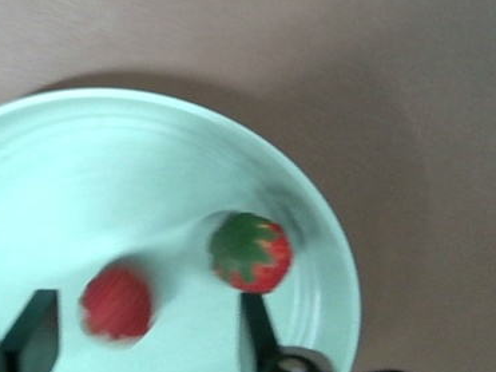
1. If this photo were cropped to just its left half, would most of the mint-green plate near (62, 182) survive the crop?
[1] no [2] yes
2
2. Drag the mint-green plate near (62, 182) horizontally toward the nearest side edge of the frame. Which of its sides is at the front, right or left?
[1] left [2] right
1
